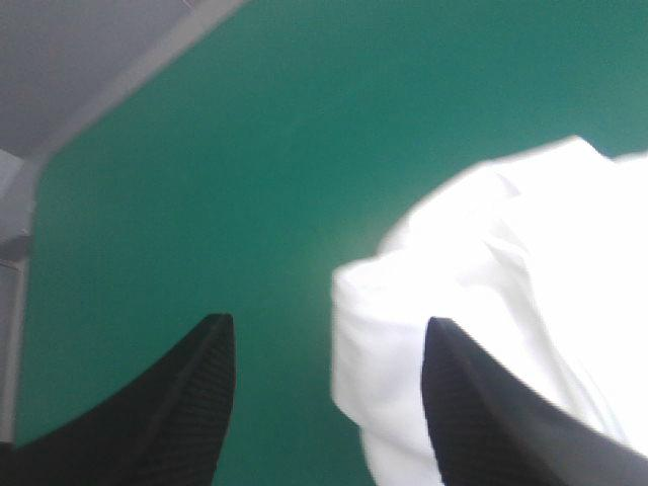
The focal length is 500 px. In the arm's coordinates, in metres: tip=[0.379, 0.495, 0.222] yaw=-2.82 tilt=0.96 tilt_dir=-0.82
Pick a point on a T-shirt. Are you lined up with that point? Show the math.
T-shirt: at (506, 274)
Where the gripper would land if lowered straight down: (471, 410)
Offset right in the image ≈ 0.025 m
Offset up in the image ≈ 0.057 m
Image right, in the arm's axes = (cos(yaw), sin(yaw)) = (cos(-2.82), sin(-2.82)) = (-0.949, -0.316)
Image up, in the arm's axes = (-sin(yaw), cos(yaw)) = (0.316, -0.949)
Move = offset right × image right + offset up × image up = 0.025 × (-0.949, -0.316) + 0.057 × (0.316, -0.949) = (-0.006, -0.062) m
Target = tip + move = (0.379, 0.495) + (-0.006, -0.062) = (0.373, 0.433) m
Length of the move = √((-0.006)² + (-0.062)²) = 0.062 m
Lined up (within 0.02 m)? 0.062 ≥ 0.02, so no
